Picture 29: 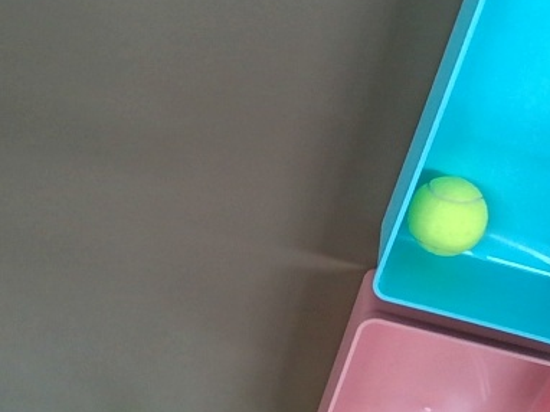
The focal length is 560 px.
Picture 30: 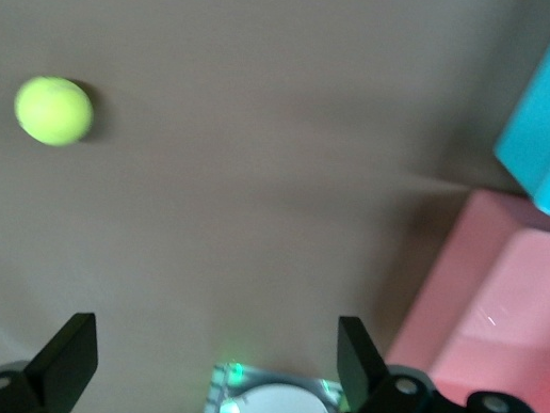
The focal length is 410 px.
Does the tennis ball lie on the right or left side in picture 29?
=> right
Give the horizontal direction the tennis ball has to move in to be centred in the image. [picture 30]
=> right
